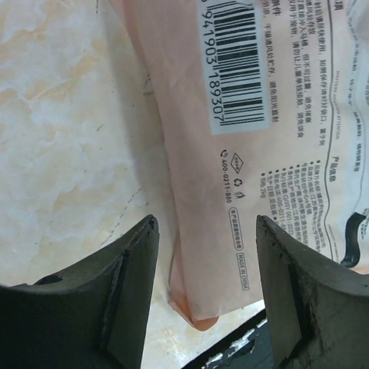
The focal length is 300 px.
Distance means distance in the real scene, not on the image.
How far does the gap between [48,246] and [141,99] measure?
0.119 m

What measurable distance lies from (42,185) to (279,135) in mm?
152

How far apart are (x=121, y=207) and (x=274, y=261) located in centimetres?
13.9

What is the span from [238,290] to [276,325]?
0.097 metres

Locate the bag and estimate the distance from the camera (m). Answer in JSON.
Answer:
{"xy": [279, 154], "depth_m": 0.164}

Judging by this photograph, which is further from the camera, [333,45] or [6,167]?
[6,167]

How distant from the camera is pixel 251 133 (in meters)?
0.160

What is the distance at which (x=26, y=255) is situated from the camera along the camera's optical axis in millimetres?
204

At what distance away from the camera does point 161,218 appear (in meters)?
0.232

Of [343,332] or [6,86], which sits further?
[6,86]

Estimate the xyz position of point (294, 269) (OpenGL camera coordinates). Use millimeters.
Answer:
(31, -24, -83)

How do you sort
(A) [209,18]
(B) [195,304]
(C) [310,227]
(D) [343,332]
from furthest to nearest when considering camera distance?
(B) [195,304], (C) [310,227], (A) [209,18], (D) [343,332]

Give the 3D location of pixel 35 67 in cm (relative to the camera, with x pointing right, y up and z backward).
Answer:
(-9.1, 7.1, -18.9)

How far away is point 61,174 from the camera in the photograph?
20.3 cm

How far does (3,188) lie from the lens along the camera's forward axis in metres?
0.193

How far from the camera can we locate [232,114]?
0.158m

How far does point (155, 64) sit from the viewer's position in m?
0.166

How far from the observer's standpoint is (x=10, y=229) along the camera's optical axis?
19.8 centimetres
